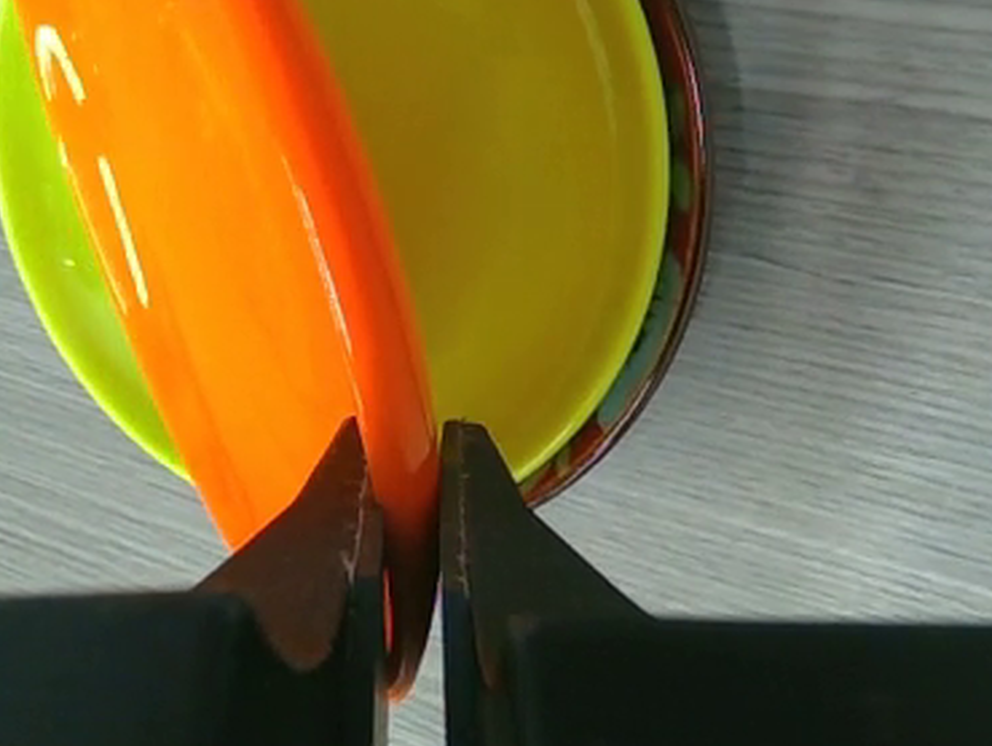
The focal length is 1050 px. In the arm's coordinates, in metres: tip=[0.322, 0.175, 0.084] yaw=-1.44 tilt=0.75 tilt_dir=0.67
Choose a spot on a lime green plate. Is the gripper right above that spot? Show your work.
Lime green plate: pixel (465, 73)
Going straight down, the gripper lands at: (519, 369)
Gap right in the image ~ -0.012 m
Gap up in the image ~ 0.050 m
Image right, in the arm's axes = (cos(yaw), sin(yaw)) = (cos(-1.44), sin(-1.44)) = (0.130, -0.991)
Image up, in the arm's axes = (-sin(yaw), cos(yaw)) = (0.991, 0.130)
Move = gap right * image right + gap up * image up = -0.012 * (0.130, -0.991) + 0.050 * (0.991, 0.130) = (0.048, 0.018) m
New position = tip + move = (0.322, 0.175) + (0.048, 0.018) = (0.370, 0.193) m
Length of the move = sqrt(0.048**2 + 0.018**2) = 0.051 m
Lined up (within 0.02 m)? 0.051 >= 0.02, so no
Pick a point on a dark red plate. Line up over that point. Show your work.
Dark red plate: pixel (674, 127)
Going straight down, the gripper lands at: (519, 369)
Gap right in the image ~ 0.022 m
Gap up in the image ~ 0.042 m
Image right, in the arm's axes = (cos(yaw), sin(yaw)) = (cos(-1.44), sin(-1.44)) = (0.130, -0.991)
Image up, in the arm's axes = (-sin(yaw), cos(yaw)) = (0.991, 0.130)
Move = gap right * image right + gap up * image up = 0.022 * (0.130, -0.991) + 0.042 * (0.991, 0.130) = (0.044, -0.016) m
New position = tip + move = (0.322, 0.175) + (0.044, -0.016) = (0.366, 0.159) m
Length of the move = sqrt(0.044**2 + (-0.016)**2) = 0.047 m
Lined up before moving (within 0.02 m)? 0.047 >= 0.02, so no
